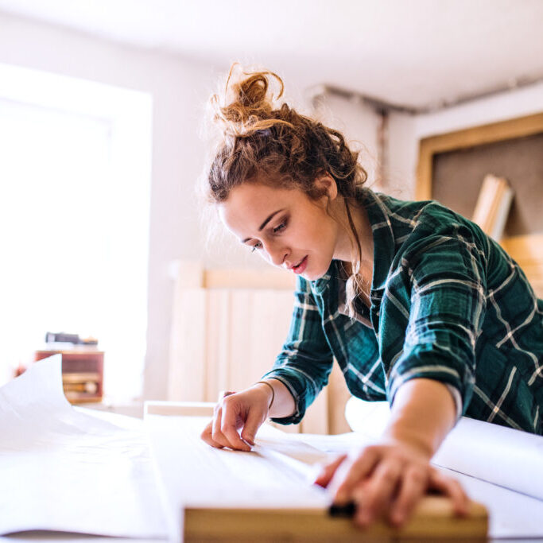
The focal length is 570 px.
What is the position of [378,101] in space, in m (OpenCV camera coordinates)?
(0.56, -0.89, 2.99)

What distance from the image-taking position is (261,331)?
6.58ft

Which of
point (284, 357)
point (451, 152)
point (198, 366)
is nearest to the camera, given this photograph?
point (284, 357)

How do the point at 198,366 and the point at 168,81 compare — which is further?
the point at 168,81

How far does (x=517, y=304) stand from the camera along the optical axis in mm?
919

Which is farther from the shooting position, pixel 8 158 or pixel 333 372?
pixel 8 158

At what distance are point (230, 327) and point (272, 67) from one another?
4.23 feet

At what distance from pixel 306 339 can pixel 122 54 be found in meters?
1.73

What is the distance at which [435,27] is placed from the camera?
220 centimetres

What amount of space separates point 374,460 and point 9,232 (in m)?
2.31

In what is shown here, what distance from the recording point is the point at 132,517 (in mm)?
570

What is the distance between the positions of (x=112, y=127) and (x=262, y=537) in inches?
99.2

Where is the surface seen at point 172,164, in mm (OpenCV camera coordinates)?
(-421, -455, 2445)

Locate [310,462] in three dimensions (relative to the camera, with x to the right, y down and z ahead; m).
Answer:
(0.05, 0.23, 0.70)

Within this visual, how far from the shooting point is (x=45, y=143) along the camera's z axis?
247 cm

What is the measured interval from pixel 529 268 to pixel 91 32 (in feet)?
7.03

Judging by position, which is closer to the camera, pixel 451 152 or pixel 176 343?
pixel 176 343

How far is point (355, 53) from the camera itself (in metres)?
2.43

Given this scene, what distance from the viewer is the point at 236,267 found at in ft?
8.43

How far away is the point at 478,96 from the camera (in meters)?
2.87

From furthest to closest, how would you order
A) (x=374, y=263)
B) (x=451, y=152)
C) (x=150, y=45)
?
(x=451, y=152), (x=150, y=45), (x=374, y=263)

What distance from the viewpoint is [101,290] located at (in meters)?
2.58

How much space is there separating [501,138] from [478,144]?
0.41ft
